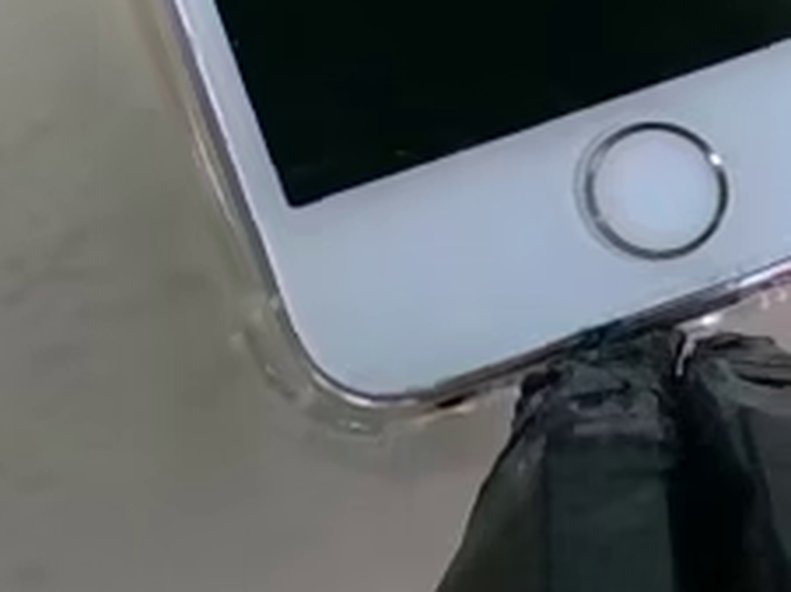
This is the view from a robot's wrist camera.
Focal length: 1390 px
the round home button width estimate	11 millimeters
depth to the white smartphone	107 millimeters
